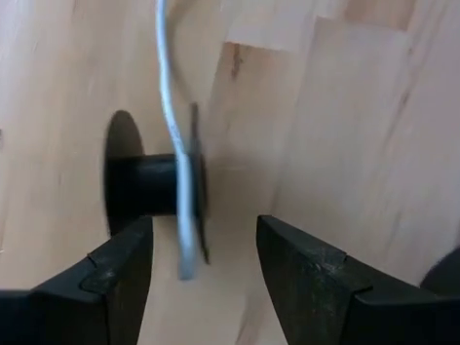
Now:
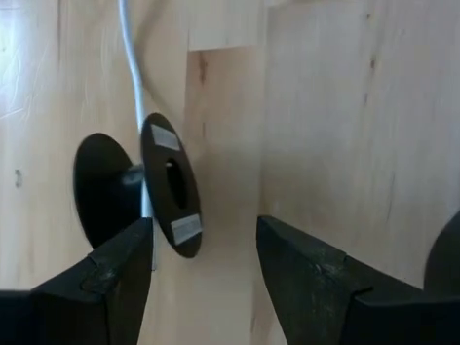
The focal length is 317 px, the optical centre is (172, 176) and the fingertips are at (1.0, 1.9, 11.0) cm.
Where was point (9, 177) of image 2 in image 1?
out of view
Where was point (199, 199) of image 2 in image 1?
[209, 200]
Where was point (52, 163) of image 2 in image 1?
[45, 128]
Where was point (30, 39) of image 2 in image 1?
out of view
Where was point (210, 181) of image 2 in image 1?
[223, 184]
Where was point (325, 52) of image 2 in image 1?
[363, 76]
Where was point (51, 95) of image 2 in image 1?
[57, 51]
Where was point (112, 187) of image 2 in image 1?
[131, 174]
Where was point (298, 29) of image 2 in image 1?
[342, 47]
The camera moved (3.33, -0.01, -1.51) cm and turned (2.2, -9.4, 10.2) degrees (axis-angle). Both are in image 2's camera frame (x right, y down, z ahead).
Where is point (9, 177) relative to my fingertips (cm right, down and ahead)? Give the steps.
Match in image 1: out of view, so can't triangulate
Depth ≈ 22.0 cm
Right of the camera = (x − centre x) × depth ÷ focal length = (9 − 172) × 22.0 ÷ 317 = -11.3 cm
Down from the camera = (y − centre y) × depth ÷ focal length = (177 − 176) × 22.0 ÷ 317 = 0.1 cm
From the fingertips = (right, down, depth) − fingertips = (-11.3, 0.1, 22.0) − (1.0, 1.9, 11.0) = (-12.3, -1.8, 11.0) cm
If I closed now, would that point be between the fingertips? no
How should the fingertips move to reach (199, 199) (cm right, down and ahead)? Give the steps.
Match in image 1: (209, 200)
Lens distortion: small
With the camera's turn undone = (209, 200) rotated by (-2.2, 9.4, -10.2) degrees = (268, 201)
Parallax in x = 268 − 199 = 69 px
Pixels from centre = 268 − 172 = 96 px
Depth = (focal length × move right − pixels from centre × move ahead) ÷ parallax = (317 × 3.33 − 96 × (-1.51)) ÷ 69 = (1055.61 − (-144.96)) ÷ 69 = 1200.57 ÷ 69 = 17.4 cm
Right of the camera = (x − centre x) × depth ÷ focal length = (199 − 172) × 17.4 ÷ 317 = 1.5 cm
Down from the camera = (y − centre y) × depth ÷ focal length = (199 − 176) × 17.4 ÷ 317 = 1.3 cm
From the fingertips = (right, down, depth) − fingertips = (1.5, 1.3, 17.4) − (1.0, 1.9, 11.0) = (0.5, -0.6, 6.4) cm
If I closed now, would that point be between the fingertips? no
